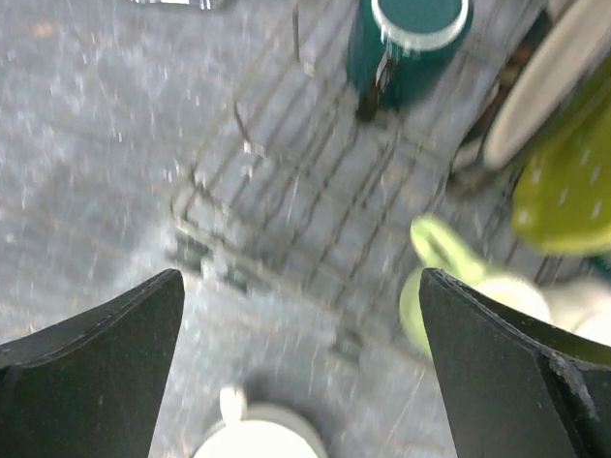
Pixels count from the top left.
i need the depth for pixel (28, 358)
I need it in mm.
around 72mm

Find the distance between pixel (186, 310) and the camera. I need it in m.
around 0.359m

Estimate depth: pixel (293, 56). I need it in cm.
around 38.8cm

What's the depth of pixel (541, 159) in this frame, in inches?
around 14.0in

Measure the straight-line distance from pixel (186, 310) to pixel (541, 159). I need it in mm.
around 331mm

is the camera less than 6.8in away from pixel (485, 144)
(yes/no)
no

